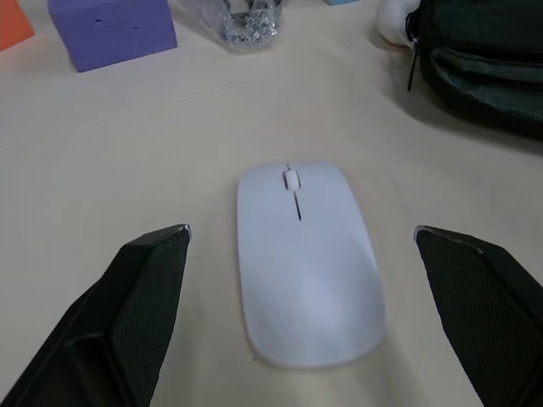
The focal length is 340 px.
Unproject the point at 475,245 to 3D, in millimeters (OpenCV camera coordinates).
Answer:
(48, 10, 77)

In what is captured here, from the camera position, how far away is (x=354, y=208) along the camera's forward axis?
0.16 meters

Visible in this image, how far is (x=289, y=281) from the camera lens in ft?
0.47

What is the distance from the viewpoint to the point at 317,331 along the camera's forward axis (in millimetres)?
130

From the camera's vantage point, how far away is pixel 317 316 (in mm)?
132

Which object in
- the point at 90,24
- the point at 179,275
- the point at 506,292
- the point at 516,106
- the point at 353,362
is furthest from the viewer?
the point at 90,24

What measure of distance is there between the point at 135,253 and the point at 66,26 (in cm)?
29.9

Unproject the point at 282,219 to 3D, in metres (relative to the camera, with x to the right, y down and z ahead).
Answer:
(0.005, 0.009, 0.163)

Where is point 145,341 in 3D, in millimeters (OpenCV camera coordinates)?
(-26, 29, 68)

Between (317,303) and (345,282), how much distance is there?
15mm

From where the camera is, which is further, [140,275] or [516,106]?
[516,106]

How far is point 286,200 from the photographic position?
0.566 ft

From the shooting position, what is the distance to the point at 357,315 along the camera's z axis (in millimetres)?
132

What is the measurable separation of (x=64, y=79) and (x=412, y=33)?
1.025ft

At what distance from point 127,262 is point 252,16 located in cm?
31.1

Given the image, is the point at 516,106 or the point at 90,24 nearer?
the point at 516,106

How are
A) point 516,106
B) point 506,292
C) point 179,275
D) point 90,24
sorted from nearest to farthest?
1. point 506,292
2. point 179,275
3. point 516,106
4. point 90,24

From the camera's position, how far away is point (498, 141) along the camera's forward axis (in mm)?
216

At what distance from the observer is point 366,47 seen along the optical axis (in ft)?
1.02

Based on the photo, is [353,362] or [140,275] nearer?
[140,275]

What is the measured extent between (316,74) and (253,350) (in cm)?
23.7

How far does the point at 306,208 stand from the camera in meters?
0.17

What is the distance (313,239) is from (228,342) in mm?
58
